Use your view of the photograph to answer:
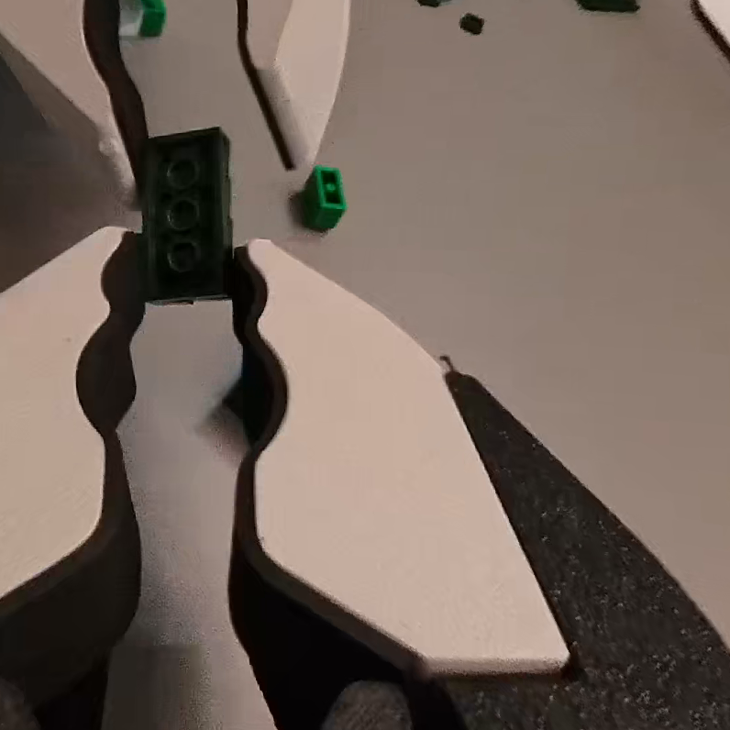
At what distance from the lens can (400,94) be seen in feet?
0.899

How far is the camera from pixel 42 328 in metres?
0.093

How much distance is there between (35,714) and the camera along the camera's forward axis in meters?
0.134

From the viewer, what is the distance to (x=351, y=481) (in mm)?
82

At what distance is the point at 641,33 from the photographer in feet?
1.209
